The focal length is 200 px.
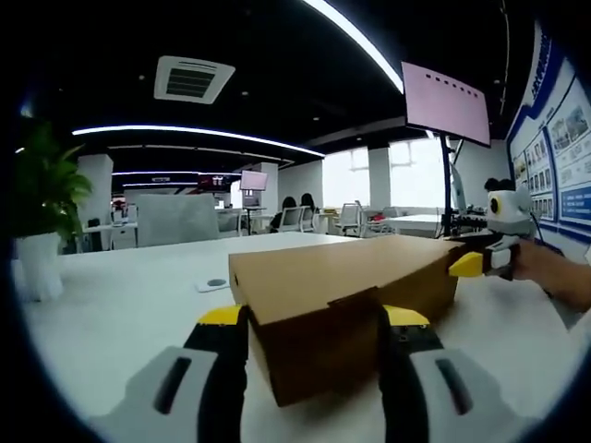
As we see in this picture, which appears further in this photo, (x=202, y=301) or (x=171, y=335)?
(x=202, y=301)

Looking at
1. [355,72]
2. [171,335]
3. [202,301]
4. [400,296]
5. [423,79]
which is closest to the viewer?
[400,296]

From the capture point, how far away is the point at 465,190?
11.260 ft

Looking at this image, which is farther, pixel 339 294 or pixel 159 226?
pixel 159 226

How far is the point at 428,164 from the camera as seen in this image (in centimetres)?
406.9

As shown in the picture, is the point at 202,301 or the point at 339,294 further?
the point at 202,301

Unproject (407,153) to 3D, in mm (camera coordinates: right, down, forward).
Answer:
(2544, -1830, 4410)

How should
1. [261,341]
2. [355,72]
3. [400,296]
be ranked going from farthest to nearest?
[355,72], [400,296], [261,341]

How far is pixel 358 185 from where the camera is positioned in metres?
5.37

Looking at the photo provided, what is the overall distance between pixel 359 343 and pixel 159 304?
30.9cm

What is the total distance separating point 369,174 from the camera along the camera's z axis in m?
5.12

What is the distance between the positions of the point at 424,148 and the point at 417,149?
18.4cm

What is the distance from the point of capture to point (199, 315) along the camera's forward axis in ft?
0.73

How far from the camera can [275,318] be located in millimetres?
87

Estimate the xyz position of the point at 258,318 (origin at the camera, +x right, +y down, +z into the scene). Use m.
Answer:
(-0.026, 0.048, 0.086)

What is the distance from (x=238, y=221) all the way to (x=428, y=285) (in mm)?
2651

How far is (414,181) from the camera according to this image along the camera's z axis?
437.5 centimetres

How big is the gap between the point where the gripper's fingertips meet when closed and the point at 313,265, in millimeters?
53

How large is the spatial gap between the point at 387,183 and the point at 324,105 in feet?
8.76

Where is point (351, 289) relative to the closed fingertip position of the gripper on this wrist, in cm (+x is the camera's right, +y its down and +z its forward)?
(2.9, -0.8, -0.5)

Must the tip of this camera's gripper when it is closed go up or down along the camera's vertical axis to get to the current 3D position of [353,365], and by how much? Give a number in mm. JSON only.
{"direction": "down", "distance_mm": 56}

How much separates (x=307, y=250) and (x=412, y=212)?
486.9cm

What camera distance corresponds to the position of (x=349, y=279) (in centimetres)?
13.8

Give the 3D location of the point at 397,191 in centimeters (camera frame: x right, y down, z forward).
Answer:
(227.8, -83.9, 469.4)

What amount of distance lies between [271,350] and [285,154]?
620.9 centimetres

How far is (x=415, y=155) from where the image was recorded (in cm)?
428.0

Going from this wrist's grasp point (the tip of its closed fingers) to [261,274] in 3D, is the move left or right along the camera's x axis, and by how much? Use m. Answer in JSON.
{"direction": "left", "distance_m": 0.038}
